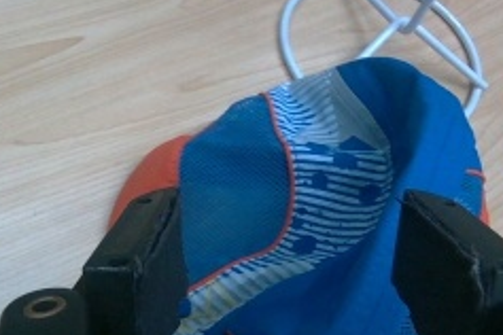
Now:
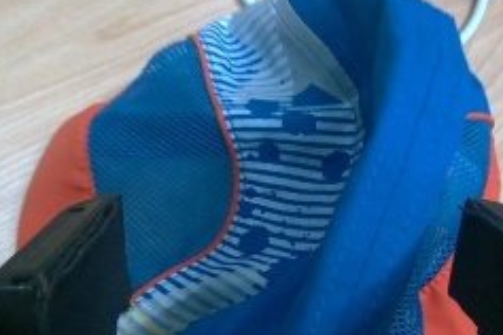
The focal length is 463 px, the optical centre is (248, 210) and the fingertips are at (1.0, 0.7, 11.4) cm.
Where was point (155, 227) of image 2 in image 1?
[228, 231]
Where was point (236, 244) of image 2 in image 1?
[290, 247]
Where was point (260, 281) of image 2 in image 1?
[313, 269]
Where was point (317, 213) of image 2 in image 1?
[355, 226]
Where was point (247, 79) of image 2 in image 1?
[302, 128]
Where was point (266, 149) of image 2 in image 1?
[318, 178]
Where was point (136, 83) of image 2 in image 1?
[219, 122]
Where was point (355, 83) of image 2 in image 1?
[387, 136]
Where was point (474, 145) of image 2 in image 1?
[470, 192]
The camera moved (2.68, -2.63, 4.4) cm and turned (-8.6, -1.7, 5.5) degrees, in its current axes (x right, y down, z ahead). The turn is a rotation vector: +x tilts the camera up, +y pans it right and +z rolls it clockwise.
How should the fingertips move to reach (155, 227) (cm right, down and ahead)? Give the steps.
Match in image 1: (228, 231)
Lens distortion: small
Without the rotation = (228, 231) rotated by (8.6, 1.7, -5.5) degrees = (240, 163)
Parallax in x = 240 - 155 = 85 px
Pixels from centre = 240 - 248 = -8 px
Depth = (focal length * move right - pixels from centre * move ahead) / parallax = (463 * 2.68 - (-8) * 4.4) / 85 = (1240.84 - (-35.2)) / 85 = 1276.04 / 85 = 15.0 cm
Right of the camera = (x - centre x) * depth / focal length = (155 - 248) * 15.0 / 463 = -3.0 cm
Down from the camera = (y - centre y) * depth / focal length = (227 - 210) * 15.0 / 463 = 0.6 cm
Offset = (right, down, depth) - fingertips = (-3.0, 0.6, 15.0) - (1.0, 0.7, 11.4) = (-4.0, -0.1, 3.6) cm
If I closed now, would that point be between the fingertips? no
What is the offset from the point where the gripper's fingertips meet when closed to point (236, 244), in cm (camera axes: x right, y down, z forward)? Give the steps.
Match in image 1: (290, 247)
Lens distortion: small
Without the rotation = (290, 247) rotated by (8.6, 1.7, -5.5) degrees = (304, 173)
Parallax in y = 173 - 244 = -71 px
Pixels from centre = 173 - 210 = -37 px
Depth = (focal length * move down - pixels from centre * move ahead) / parallax = (463 * (-2.63) - (-37) * 4.4) / (-71) = (-1217.69 - (-162.8)) / (-71) = -1054.89 / (-71) = 14.9 cm
Right of the camera = (x - centre x) * depth / focal length = (236 - 248) * 14.9 / 463 = -0.4 cm
Down from the camera = (y - centre y) * depth / focal length = (244 - 210) * 14.9 / 463 = 1.1 cm
Offset = (right, down, depth) - fingertips = (-0.4, 1.1, 14.9) - (1.0, 0.7, 11.4) = (-1.4, 0.4, 3.5) cm
If I closed now, would that point be between the fingertips? no
